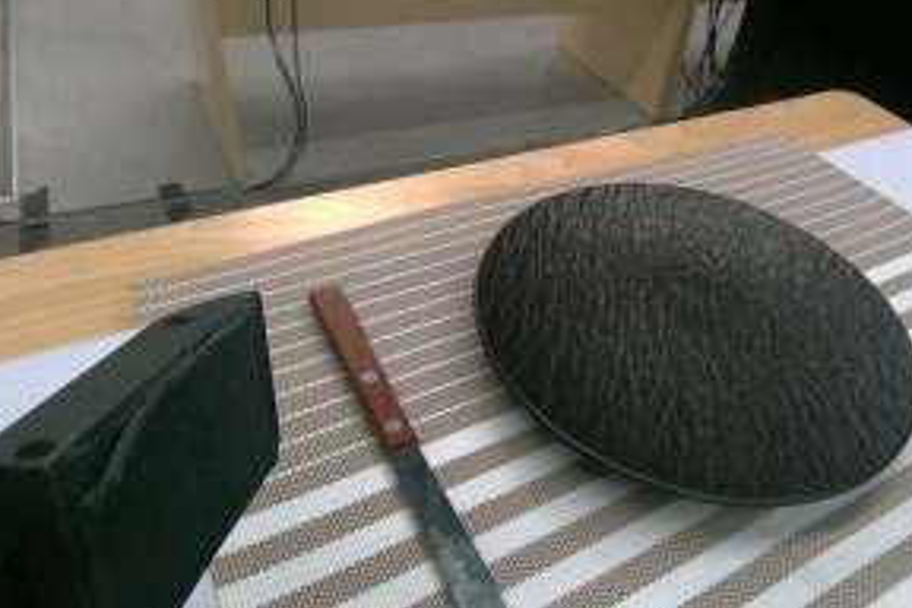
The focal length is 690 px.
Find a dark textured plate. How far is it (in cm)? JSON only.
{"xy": [698, 337], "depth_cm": 33.2}
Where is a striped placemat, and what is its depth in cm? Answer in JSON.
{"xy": [755, 558], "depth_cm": 25.7}
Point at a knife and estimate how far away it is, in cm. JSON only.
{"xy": [416, 479], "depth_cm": 26.0}
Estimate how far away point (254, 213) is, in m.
0.400
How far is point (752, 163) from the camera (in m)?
0.483
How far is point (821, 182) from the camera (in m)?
0.475
